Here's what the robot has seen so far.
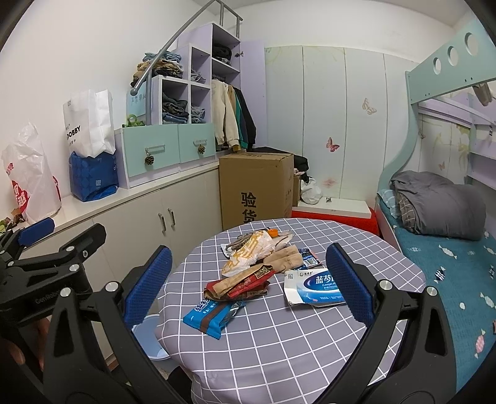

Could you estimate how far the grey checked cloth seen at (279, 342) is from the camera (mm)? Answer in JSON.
{"result_mm": 220}
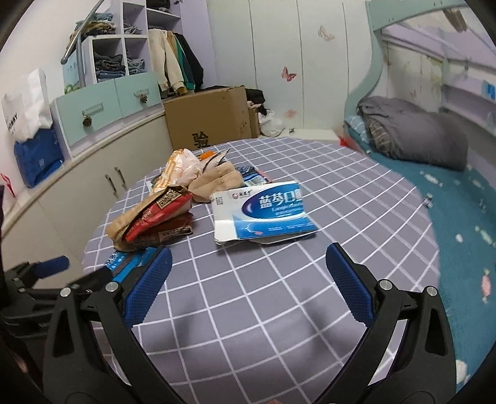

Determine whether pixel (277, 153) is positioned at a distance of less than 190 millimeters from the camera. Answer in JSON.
{"result": false}
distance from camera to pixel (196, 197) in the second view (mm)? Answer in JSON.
{"result_mm": 290}
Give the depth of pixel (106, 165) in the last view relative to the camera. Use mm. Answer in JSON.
{"result_mm": 684}
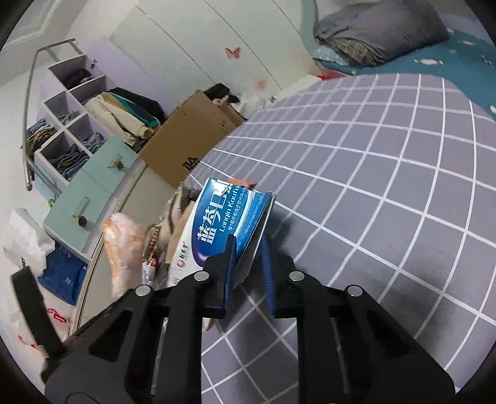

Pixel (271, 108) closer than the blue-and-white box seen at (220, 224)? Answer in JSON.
{"result": false}
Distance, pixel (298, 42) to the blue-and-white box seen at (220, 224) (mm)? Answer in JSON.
{"result_mm": 1587}
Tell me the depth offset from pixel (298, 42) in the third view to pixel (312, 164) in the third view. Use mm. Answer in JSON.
{"result_mm": -935}
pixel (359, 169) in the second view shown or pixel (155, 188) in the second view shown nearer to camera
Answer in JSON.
{"result": "pixel (155, 188) in the second view shown"}
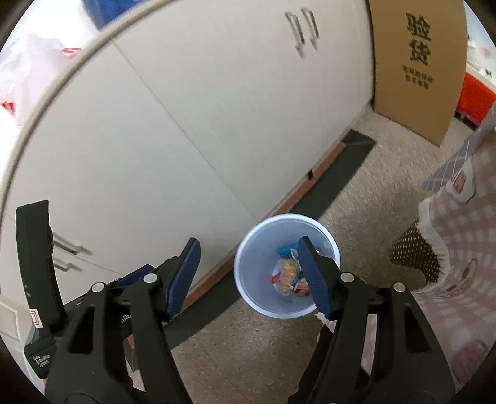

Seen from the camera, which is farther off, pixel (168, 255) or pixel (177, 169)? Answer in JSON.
{"result": "pixel (168, 255)"}
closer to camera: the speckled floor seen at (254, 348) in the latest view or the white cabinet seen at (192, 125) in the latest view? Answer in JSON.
{"result": "white cabinet"}
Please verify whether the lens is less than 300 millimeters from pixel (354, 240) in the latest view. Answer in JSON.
{"result": false}
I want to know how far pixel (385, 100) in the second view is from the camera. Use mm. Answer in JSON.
{"result_mm": 1116}
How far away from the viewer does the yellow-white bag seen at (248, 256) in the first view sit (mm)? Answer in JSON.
{"result_mm": 381}
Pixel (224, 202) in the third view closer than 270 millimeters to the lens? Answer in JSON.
{"result": true}
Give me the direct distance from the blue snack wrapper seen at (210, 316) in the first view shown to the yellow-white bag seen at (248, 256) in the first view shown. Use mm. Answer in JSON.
{"result_mm": 153}
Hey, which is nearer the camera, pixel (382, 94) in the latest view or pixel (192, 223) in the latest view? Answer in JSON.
{"result": "pixel (192, 223) in the latest view"}
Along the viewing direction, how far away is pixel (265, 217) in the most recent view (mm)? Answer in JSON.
{"result_mm": 691}
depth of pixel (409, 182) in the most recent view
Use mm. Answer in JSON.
{"result_mm": 589}
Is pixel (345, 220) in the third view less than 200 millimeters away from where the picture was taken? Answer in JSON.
{"result": true}
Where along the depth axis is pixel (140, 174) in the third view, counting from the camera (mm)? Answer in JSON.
{"result_mm": 971}
